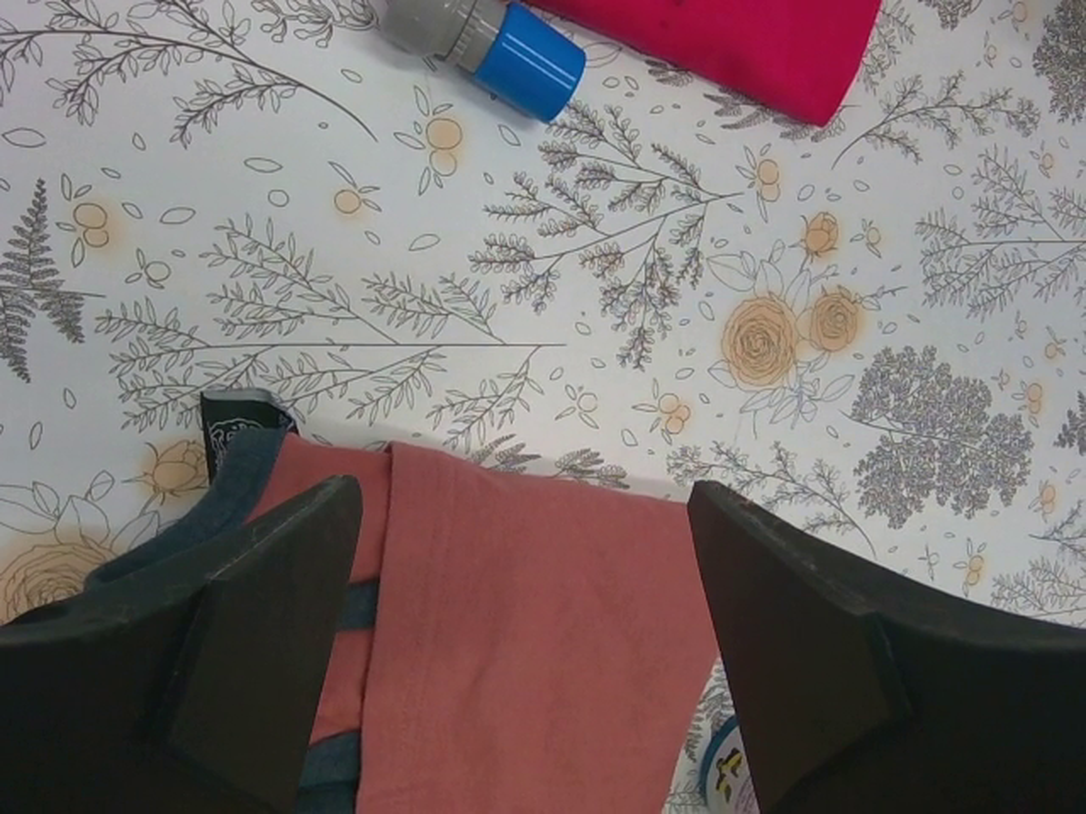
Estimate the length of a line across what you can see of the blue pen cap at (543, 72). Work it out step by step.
True size ≈ 3.0 cm
Opposite edges: (494, 41), (573, 91)
Size in the image = sqrt((573 - 494)^2 + (91 - 41)^2) = 93 px
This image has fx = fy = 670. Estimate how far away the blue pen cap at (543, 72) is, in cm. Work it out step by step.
Depth = focal length * true size / size in the image = 670 * 3.0 / 93 = 21.6 cm
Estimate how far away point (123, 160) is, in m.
0.206
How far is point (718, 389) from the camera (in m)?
0.286
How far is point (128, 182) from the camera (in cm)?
20.7
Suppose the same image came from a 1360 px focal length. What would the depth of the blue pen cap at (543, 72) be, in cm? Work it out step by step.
Depth = focal length * true size / size in the image = 1360 * 3.0 / 93 = 43.9 cm
